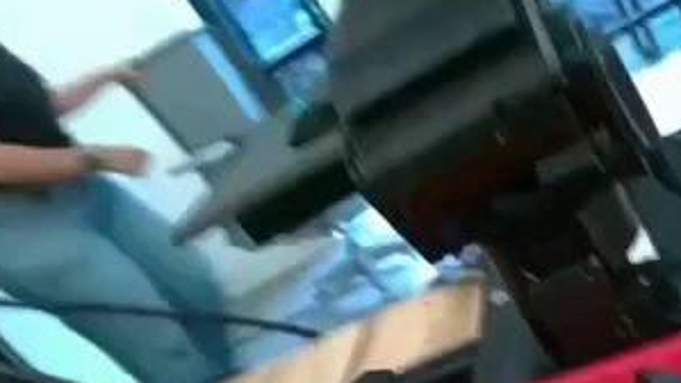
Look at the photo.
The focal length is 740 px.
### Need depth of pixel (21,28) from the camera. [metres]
Around 3.266 metres.

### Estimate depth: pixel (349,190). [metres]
Around 0.726 metres.

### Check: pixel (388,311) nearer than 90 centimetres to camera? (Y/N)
Y.

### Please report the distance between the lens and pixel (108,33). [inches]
Around 130.7 inches.

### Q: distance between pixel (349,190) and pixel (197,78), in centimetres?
Around 197.7 centimetres.

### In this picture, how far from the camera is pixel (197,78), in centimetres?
Around 261.0 centimetres.

